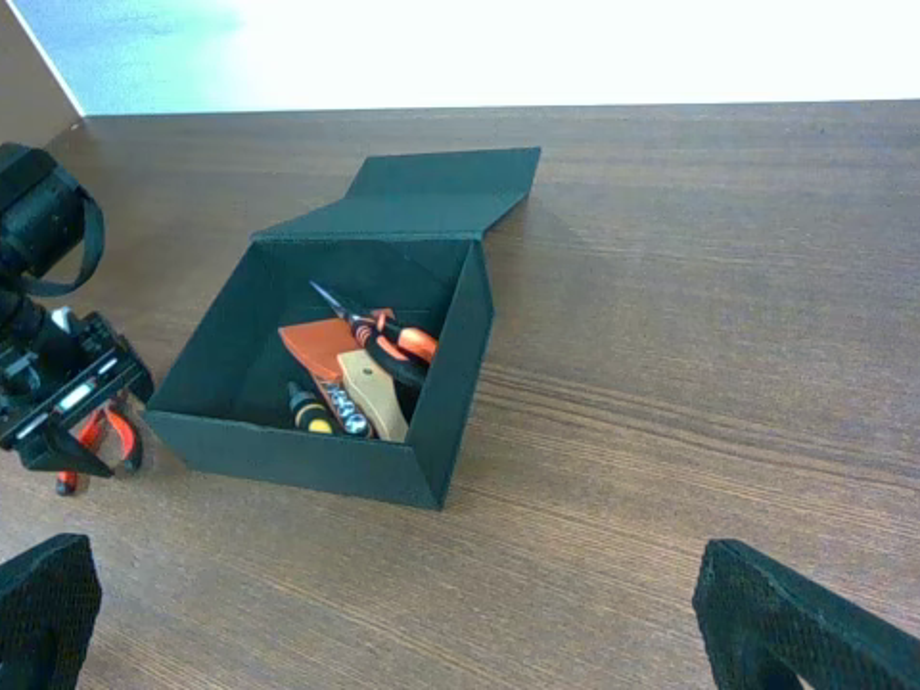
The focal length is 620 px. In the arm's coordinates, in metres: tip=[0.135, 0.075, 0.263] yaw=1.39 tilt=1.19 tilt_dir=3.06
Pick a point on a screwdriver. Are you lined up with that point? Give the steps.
Screwdriver: pixel (390, 357)
Going straight down, the gripper lands: below the image
Gap right in the image ≈ -0.069 m
Gap up in the image ≈ 0.273 m
Image right, in the arm's axes = (cos(yaw), sin(yaw)) = (cos(1.39), sin(1.39)) = (0.180, 0.984)
Image up, in the arm's axes = (-sin(yaw), cos(yaw)) = (-0.984, 0.180)
Move = gap right × image right + gap up × image up = -0.069 × (0.180, 0.984) + 0.273 × (-0.984, 0.180) = (-0.281, -0.019) m
Goal = tip + move = (0.135, 0.075) + (-0.281, -0.019) = (-0.146, 0.056) m
Distance to move = √((-0.281)² + (-0.019)²) = 0.282 m
Lined up (within 0.02 m)? 0.282 ≥ 0.02, so no
